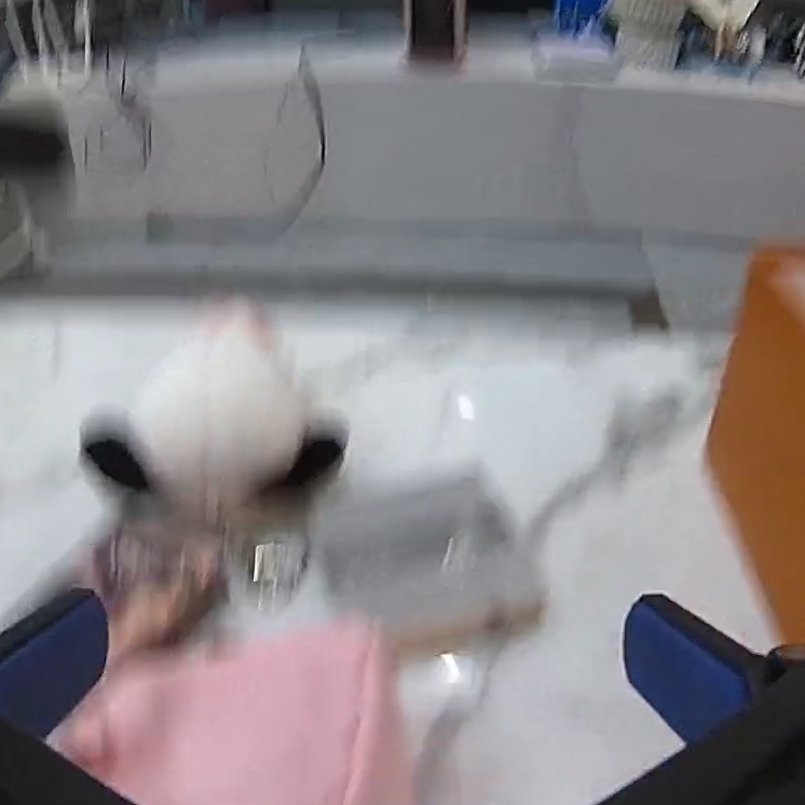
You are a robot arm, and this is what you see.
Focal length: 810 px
Question: How broad is the plush at (x=223, y=434)?
Answer: around 81 mm

Question: distance camera the pink cloth at (x=289, y=721)
Answer: around 227 mm

